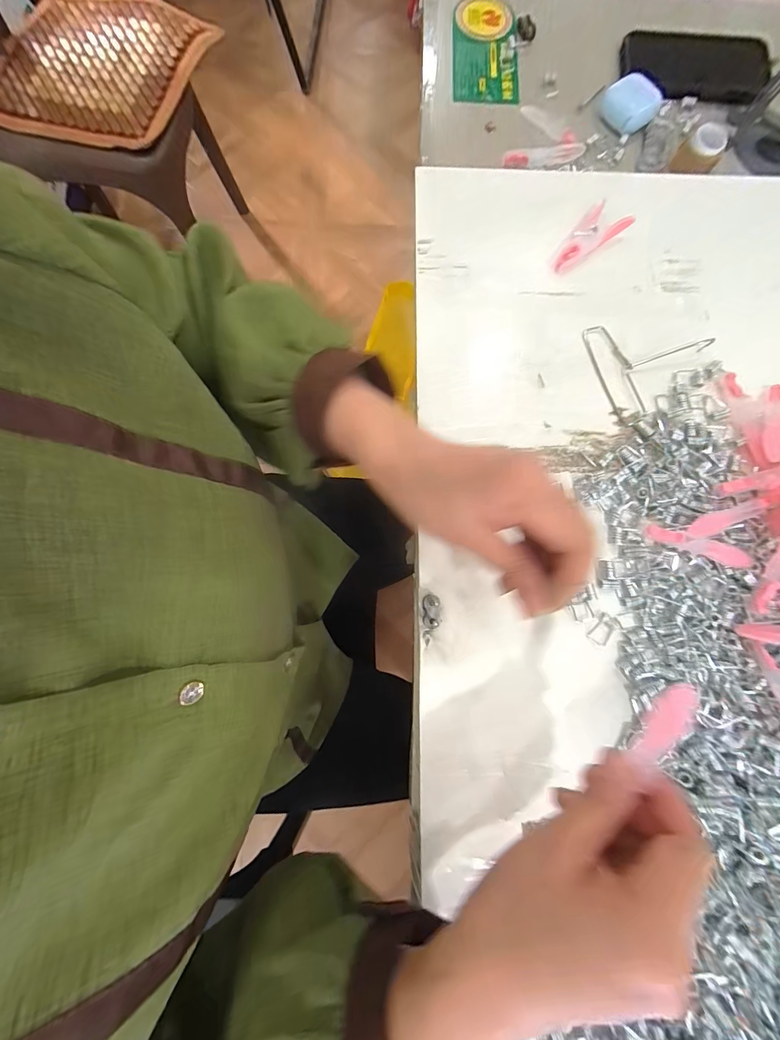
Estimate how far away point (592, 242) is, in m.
0.317
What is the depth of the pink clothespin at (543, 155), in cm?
36.7
